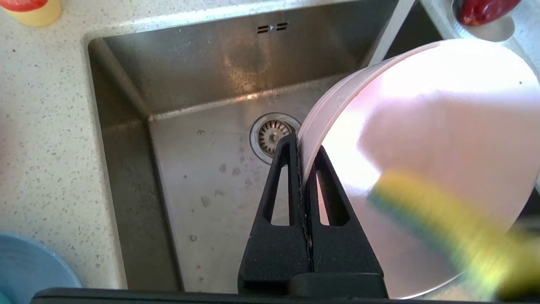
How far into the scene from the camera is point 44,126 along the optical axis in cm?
28.6

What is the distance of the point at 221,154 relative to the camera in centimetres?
51.6

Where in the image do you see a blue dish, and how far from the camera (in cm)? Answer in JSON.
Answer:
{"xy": [29, 270], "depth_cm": 24.8}

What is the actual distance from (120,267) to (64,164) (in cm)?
12.1

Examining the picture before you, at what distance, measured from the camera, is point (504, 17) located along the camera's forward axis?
1.453ft

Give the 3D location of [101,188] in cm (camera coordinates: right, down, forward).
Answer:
(-17.5, 3.4, 28.0)

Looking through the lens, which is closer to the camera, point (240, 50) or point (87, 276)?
point (87, 276)

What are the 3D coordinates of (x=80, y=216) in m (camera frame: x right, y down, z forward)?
(-0.189, 0.060, 0.268)

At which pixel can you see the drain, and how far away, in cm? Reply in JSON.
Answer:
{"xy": [272, 135], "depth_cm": 54.1}

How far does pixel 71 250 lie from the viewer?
257 millimetres

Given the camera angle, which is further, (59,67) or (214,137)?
(214,137)

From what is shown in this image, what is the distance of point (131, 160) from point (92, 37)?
16.2 cm

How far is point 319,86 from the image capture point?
1.919ft

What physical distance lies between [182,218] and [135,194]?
4.88 inches

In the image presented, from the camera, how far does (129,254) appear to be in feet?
0.98

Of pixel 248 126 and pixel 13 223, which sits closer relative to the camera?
pixel 13 223

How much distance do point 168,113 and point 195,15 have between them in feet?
0.68

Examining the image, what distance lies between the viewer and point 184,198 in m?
0.48

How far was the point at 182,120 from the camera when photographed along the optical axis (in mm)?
517
